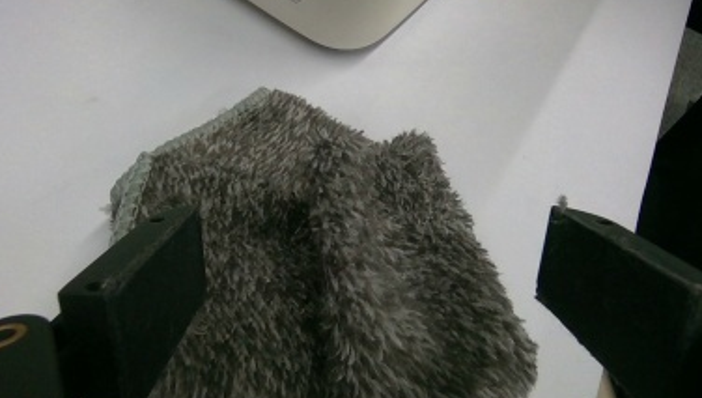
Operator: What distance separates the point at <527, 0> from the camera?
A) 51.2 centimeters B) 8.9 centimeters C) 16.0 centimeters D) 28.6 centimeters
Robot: D
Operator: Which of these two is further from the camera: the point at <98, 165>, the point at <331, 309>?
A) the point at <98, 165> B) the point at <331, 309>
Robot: A
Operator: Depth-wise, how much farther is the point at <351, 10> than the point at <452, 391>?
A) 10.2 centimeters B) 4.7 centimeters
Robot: A
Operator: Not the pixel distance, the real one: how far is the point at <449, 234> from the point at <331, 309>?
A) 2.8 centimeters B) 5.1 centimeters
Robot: B
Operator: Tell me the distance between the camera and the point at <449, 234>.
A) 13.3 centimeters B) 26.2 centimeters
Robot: A
